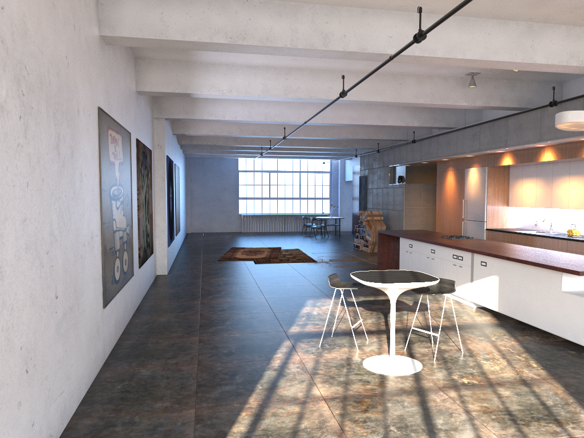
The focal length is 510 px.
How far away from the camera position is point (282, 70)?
863cm

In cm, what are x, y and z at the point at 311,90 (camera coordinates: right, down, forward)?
(-3, -242, 877)

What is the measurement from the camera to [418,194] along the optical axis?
15.0 m

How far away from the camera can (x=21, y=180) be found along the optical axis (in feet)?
9.92

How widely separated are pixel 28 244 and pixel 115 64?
3.89 metres

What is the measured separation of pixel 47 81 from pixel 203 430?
2778 mm

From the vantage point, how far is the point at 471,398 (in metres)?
4.46

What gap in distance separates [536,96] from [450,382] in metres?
6.95

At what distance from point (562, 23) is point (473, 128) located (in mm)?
4668

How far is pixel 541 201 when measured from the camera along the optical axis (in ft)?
34.2

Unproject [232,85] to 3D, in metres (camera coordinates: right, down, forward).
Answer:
(-1.36, -2.43, 8.48)

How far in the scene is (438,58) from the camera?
20.3 feet

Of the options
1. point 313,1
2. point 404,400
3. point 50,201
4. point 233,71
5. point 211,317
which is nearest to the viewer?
point 50,201

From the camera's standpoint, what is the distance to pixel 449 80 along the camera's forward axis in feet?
30.5

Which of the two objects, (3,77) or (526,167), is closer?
(3,77)

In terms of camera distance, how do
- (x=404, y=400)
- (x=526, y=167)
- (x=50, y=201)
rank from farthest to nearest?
1. (x=526, y=167)
2. (x=404, y=400)
3. (x=50, y=201)

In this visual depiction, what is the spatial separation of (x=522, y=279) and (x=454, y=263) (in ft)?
6.21

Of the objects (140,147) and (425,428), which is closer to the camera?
(425,428)

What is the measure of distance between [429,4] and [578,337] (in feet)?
13.7

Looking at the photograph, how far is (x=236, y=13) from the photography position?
5.60 metres

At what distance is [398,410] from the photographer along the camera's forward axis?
13.8ft

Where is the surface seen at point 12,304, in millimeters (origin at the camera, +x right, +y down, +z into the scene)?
(-1702, 420, 2859)

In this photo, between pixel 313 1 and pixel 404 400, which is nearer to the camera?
pixel 404 400
